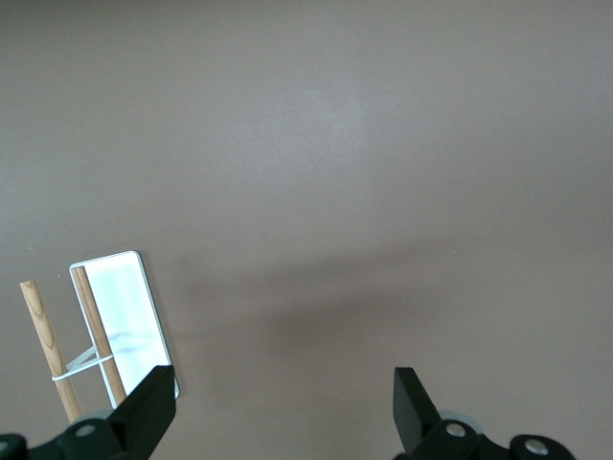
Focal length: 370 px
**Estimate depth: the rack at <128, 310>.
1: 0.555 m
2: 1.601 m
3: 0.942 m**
1

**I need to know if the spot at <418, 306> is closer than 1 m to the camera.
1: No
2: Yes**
2

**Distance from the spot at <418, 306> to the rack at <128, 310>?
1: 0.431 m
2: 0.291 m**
1

